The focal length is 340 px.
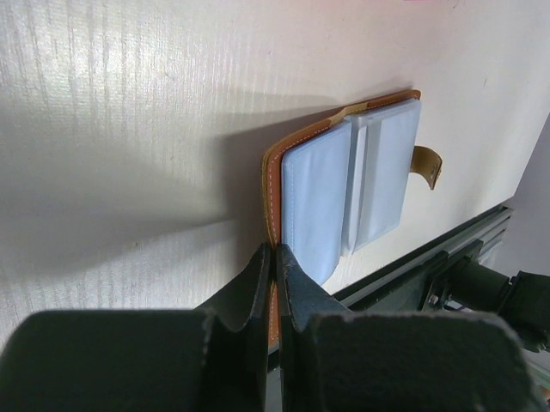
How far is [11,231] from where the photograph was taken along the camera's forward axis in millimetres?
94

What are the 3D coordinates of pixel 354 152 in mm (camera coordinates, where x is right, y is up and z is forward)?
(41, 31, 179)

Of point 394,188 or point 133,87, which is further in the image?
point 394,188

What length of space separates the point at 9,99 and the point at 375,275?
0.280m

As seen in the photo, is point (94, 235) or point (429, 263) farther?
point (429, 263)

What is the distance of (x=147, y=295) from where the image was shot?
13.5cm

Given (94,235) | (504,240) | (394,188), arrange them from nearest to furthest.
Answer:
(94,235), (394,188), (504,240)

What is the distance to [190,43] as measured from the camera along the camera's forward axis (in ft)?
0.356

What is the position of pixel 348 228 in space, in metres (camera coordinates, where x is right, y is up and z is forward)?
(0.042, -0.010, 0.200)

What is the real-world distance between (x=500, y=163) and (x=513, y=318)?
0.209 meters

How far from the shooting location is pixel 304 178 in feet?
0.471

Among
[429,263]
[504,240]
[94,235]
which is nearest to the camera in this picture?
[94,235]

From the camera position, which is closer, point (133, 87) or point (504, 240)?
point (133, 87)

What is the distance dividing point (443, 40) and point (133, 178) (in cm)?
22.0

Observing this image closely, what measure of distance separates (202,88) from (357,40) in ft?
0.297

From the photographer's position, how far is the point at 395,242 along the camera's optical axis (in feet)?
0.987

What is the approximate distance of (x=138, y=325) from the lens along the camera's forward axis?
3.3 centimetres

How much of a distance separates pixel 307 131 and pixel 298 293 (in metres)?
0.079

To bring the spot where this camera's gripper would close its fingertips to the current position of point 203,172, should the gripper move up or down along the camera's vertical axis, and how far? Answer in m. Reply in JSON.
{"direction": "up", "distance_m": 0.032}

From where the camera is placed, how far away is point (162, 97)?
0.109 m

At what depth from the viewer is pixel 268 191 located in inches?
5.17

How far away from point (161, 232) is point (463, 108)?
11.10 inches

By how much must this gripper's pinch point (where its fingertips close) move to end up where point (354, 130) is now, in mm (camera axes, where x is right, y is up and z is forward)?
(41, 59, 24)

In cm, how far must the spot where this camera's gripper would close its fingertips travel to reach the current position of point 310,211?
2.5

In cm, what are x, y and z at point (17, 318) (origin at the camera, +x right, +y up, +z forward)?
(-8.1, -3.3, 10.3)

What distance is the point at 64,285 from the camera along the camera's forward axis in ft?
0.360

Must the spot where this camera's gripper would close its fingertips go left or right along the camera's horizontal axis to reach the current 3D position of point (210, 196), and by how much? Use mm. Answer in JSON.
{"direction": "left", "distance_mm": 26}
